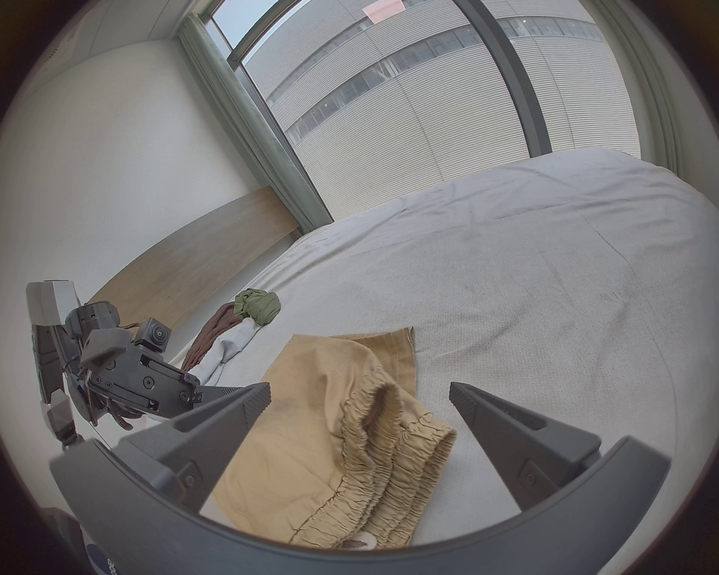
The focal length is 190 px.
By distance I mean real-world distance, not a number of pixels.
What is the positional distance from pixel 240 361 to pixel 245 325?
10.9 centimetres

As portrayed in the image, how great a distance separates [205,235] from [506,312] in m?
1.27

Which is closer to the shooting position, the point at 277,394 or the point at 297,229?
the point at 277,394

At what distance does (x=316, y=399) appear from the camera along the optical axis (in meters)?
0.18

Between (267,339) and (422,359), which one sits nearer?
(422,359)

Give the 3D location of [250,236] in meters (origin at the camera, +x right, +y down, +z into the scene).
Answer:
(-0.678, -0.322, 1.105)

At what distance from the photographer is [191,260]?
815mm

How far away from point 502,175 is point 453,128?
509 mm

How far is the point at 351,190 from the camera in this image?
1.24 meters

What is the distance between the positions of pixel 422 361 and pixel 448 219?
0.40m

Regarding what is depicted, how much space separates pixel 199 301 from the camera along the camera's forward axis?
815 millimetres

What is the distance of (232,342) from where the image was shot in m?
0.42

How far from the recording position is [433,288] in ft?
0.91

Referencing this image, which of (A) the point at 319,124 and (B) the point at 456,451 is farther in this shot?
(A) the point at 319,124

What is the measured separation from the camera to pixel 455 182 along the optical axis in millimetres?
742

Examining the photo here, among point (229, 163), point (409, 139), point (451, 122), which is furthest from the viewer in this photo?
point (229, 163)

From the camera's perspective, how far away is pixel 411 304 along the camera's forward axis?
0.27 metres

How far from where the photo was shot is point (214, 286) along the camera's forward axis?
89.1cm

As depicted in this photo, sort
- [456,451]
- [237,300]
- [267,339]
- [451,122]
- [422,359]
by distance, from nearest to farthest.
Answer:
[456,451] → [422,359] → [267,339] → [237,300] → [451,122]

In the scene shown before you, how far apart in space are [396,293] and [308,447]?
0.24 metres

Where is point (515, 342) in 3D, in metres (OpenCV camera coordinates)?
(0.148, 0.051, 0.149)

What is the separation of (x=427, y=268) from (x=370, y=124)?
1.12 metres

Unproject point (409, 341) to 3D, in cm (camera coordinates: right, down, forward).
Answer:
(5.5, 5.7, 20.2)
